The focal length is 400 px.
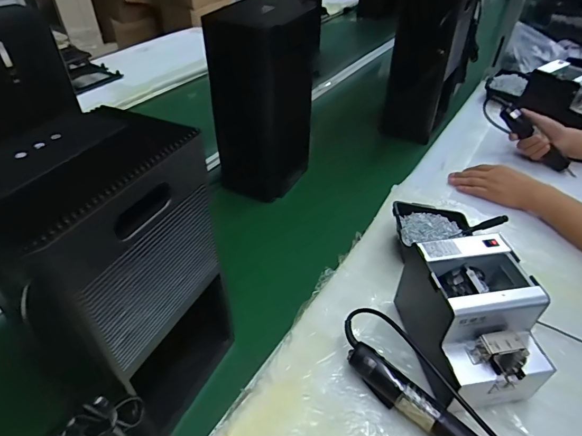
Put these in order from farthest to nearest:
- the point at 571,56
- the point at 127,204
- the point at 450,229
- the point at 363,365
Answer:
the point at 571,56 > the point at 450,229 > the point at 363,365 > the point at 127,204

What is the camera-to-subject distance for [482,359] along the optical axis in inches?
18.59

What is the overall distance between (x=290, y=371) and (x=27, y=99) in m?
0.678

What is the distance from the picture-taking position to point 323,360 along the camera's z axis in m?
0.553

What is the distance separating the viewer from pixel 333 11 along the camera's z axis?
7.382 feet

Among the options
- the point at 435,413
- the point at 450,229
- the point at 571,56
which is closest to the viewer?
the point at 435,413

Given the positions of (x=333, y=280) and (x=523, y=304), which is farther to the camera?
(x=333, y=280)

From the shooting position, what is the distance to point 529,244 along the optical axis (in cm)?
75.3

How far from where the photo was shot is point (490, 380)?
46.5 centimetres

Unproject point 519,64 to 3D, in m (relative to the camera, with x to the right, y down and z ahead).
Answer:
(0.785, -0.527, 1.387)

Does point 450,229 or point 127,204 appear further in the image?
point 450,229

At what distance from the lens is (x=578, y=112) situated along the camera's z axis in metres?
1.054

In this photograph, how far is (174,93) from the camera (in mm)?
1339

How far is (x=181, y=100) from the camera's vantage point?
1350 millimetres

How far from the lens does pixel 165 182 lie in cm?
35.4

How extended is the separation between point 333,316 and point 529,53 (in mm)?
1314

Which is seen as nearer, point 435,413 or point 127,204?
point 127,204

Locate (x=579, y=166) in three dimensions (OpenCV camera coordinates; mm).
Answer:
(669, -120, 927)

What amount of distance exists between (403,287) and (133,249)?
15.63 inches

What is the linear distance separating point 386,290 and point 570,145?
2.183 ft

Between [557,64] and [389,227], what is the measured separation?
86.7 centimetres

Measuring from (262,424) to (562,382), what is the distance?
41.3 cm

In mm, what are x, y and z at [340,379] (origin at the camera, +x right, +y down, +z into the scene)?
(68, 221, 532)
